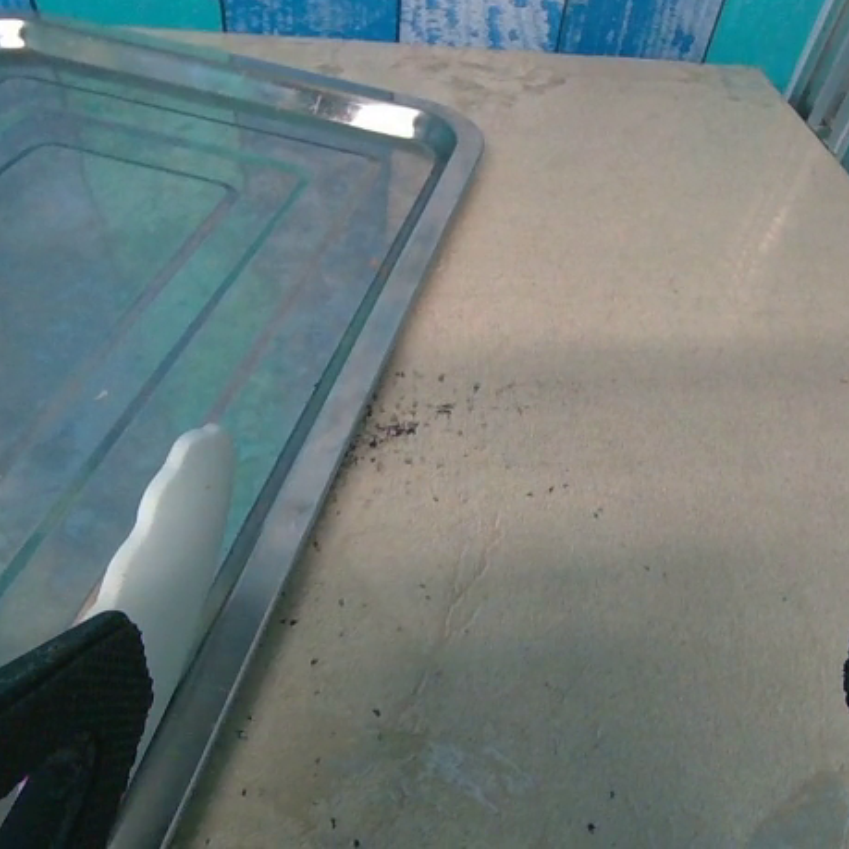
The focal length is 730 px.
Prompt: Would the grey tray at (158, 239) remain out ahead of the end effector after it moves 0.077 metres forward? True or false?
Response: true

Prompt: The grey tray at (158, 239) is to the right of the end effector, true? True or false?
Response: false

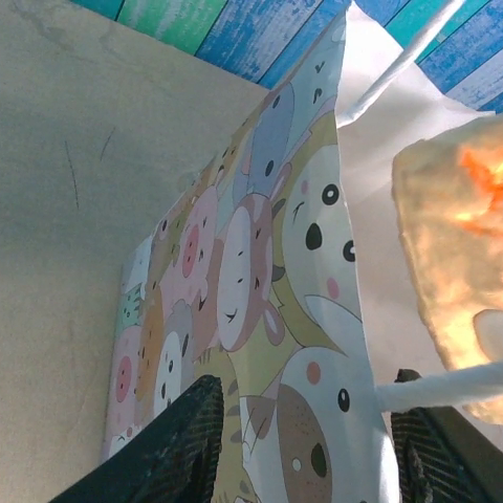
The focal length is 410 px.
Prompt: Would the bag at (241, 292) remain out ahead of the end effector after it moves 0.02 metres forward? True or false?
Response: true

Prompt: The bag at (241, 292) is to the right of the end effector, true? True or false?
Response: false

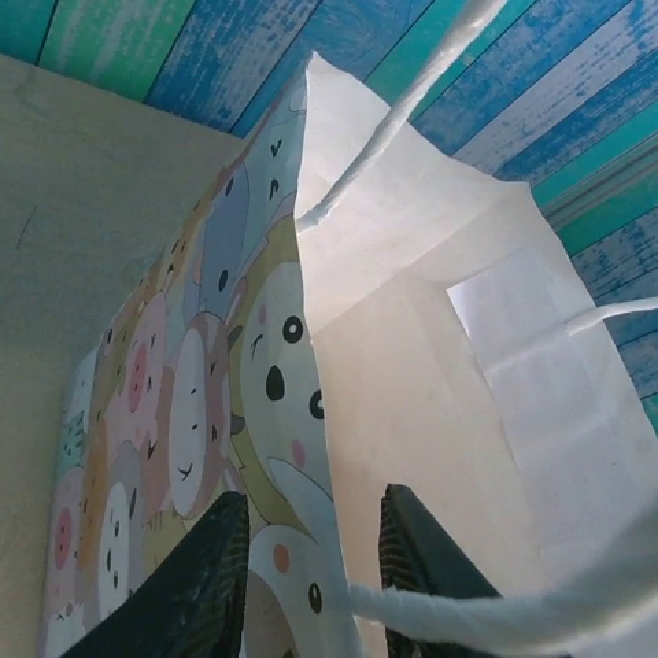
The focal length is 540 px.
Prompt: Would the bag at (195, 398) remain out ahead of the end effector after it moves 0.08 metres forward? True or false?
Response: false

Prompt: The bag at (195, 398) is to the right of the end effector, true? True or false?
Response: false

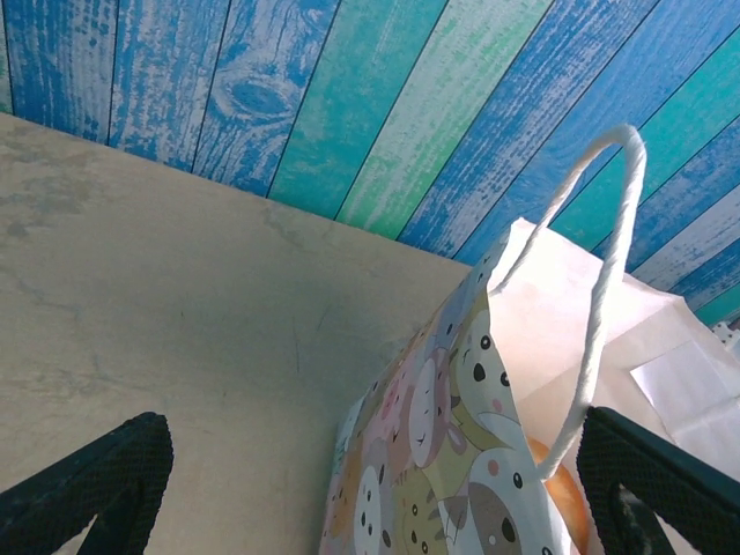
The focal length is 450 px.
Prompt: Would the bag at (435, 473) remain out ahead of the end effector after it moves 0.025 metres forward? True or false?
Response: true

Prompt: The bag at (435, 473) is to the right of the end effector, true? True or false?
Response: true

